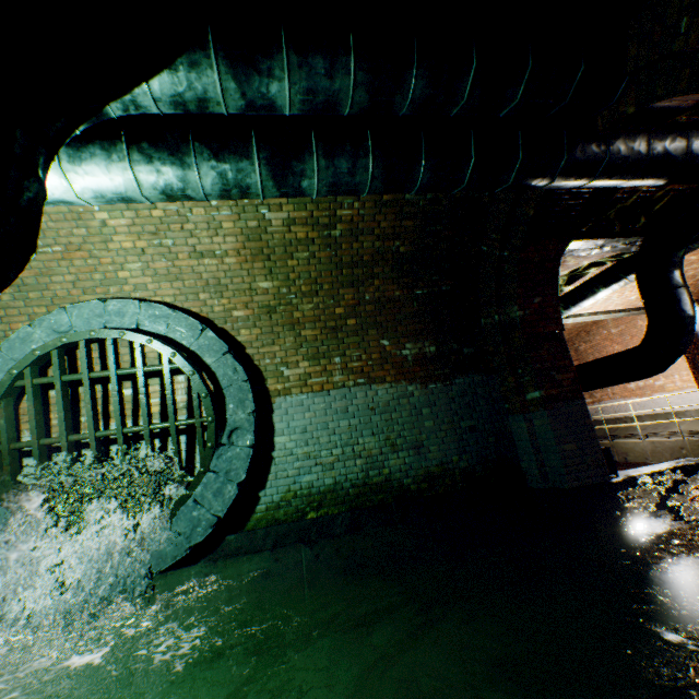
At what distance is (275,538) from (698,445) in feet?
39.4

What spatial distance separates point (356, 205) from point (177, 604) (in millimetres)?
5063

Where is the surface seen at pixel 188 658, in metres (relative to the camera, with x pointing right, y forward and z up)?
(-1.32, 2.87, -2.53)

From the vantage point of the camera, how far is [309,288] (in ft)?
16.8

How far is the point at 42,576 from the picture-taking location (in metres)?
3.82

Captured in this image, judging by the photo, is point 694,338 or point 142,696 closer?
point 142,696

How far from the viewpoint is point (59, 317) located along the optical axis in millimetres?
4398

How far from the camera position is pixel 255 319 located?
5051 mm

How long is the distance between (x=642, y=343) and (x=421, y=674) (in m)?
6.50

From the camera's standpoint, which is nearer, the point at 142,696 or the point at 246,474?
the point at 142,696

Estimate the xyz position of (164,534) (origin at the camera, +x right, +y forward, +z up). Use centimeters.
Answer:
(-216, 409, -216)

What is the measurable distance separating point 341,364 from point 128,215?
329 centimetres

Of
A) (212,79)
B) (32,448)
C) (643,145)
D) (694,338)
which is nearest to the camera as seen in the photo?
(212,79)

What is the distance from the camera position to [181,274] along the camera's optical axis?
186 inches

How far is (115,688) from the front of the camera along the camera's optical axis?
2.76m

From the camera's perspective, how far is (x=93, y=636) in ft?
11.0

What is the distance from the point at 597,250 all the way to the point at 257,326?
6.80 meters

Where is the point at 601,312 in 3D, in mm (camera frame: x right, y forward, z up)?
(8756, 12156, 1273)

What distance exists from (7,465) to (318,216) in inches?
187

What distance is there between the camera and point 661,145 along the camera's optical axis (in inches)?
145

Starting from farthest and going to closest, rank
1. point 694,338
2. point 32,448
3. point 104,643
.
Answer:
point 694,338 → point 32,448 → point 104,643

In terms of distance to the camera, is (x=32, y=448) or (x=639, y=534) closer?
(x=639, y=534)

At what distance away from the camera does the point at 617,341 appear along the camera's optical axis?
47.1 feet
